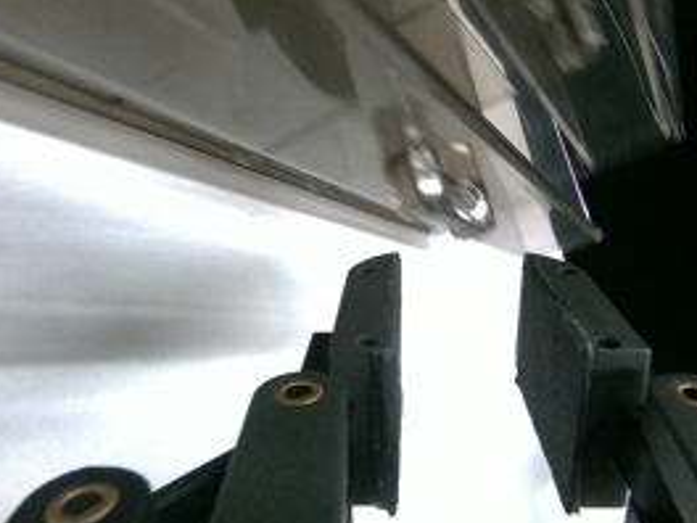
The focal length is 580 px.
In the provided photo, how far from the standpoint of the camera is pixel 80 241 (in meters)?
0.111

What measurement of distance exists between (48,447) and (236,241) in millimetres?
65

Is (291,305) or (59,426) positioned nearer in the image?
(59,426)

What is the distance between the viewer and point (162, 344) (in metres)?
0.118

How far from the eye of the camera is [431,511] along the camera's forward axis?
0.592 feet

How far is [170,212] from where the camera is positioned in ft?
0.430

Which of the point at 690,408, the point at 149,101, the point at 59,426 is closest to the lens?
the point at 690,408

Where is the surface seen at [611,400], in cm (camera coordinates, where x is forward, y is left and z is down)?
(7.0, -3.4, 1.8)

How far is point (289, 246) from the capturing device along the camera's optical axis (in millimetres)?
163

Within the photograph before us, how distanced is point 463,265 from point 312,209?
0.118 meters

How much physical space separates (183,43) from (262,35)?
1.4 centimetres

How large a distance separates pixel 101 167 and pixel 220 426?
58 mm

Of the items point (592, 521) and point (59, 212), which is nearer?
point (59, 212)

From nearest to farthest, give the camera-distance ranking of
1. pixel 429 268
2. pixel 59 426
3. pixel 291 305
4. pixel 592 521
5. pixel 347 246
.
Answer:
pixel 59 426, pixel 291 305, pixel 347 246, pixel 429 268, pixel 592 521

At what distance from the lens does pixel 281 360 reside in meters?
0.145

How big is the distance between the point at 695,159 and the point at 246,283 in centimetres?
113.0

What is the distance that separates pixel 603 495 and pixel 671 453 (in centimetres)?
2.0

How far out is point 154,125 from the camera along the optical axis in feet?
0.434

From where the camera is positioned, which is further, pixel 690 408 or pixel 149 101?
pixel 149 101

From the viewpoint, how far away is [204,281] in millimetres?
133

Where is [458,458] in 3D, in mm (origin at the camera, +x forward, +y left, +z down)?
(207, -40, 72)

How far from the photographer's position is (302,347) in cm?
15.4

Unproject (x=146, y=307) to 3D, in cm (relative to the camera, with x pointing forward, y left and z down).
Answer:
(11.8, 3.9, 0.9)
